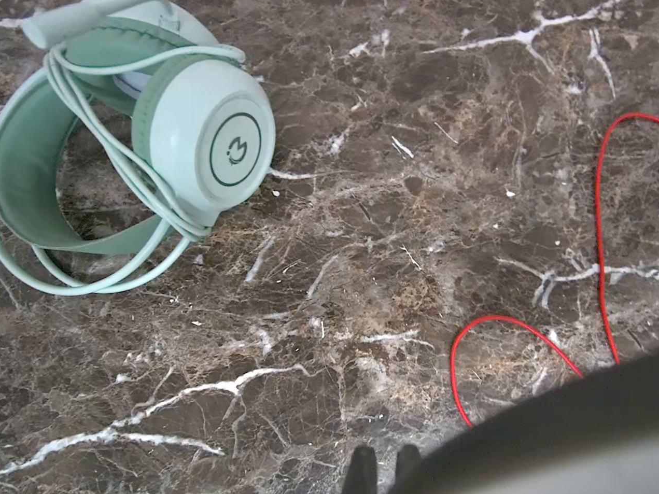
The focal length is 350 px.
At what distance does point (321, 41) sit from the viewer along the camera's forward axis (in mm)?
348

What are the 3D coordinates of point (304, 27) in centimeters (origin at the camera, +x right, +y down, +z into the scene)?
(-2.0, -19.4, 35.3)

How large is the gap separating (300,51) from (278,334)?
0.25 m

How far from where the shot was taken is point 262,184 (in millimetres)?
324

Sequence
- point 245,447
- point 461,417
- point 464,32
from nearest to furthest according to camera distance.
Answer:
point 461,417 < point 245,447 < point 464,32

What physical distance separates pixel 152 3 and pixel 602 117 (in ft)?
1.21

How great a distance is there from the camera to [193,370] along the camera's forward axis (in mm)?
297

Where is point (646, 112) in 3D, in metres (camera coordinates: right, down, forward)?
(0.295, -0.118, 0.289)

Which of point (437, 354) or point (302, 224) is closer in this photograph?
point (437, 354)

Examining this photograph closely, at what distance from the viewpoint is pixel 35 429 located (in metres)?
0.30

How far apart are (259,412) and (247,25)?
0.33 metres

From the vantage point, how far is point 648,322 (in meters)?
0.25

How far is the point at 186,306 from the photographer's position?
309 millimetres

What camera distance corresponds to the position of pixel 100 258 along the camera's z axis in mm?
329

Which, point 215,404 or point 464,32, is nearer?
point 215,404

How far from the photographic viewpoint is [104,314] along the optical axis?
1.042 ft

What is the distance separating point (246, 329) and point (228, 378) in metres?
0.04

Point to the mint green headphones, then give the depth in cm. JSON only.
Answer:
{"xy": [191, 136], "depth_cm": 23.6}
